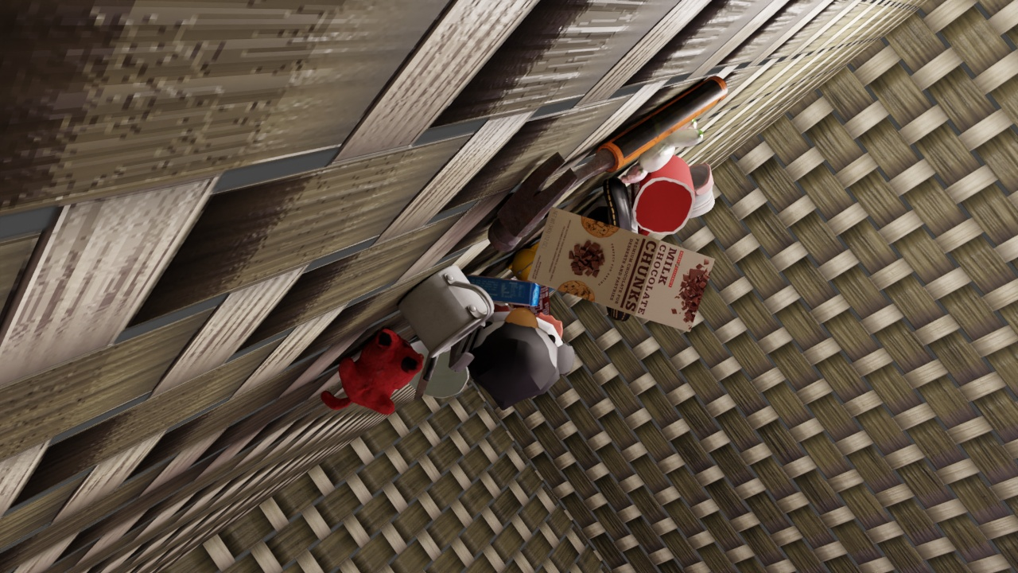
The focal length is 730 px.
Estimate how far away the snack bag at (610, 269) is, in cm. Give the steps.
Endpoints: (538, 244), (702, 295)
Physical size ~ 21.3 cm
Size in pixels = sqrt((702 - 538)**2 + (295 - 244)**2) = 172 px
Depth = focal length * physical size / size in pixels = 730 * 21.3 / 172 = 90.4 cm
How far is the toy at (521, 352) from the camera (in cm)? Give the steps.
Endpoints: (481, 388), (560, 321)
Physical size ~ 13.0 cm
Size in pixels = sqrt((560 - 481)**2 + (388 - 321)**2) = 104 px
Depth = focal length * physical size / size in pixels = 730 * 13.0 / 104 = 91.2 cm
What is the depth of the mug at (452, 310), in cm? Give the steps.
Endpoints: (415, 334), (480, 287)
Physical size ~ 8.6 cm
Size in pixels = sqrt((480 - 415)**2 + (334 - 287)**2) = 80 px
Depth = focal length * physical size / size in pixels = 730 * 8.6 / 80 = 78.5 cm
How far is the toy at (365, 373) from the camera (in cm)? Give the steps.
Endpoints: (388, 328), (334, 409)
Physical size ~ 12.1 cm
Size in pixels = sqrt((388 - 334)**2 + (409 - 328)**2) = 97 px
Depth = focal length * physical size / size in pixels = 730 * 12.1 / 97 = 91.1 cm
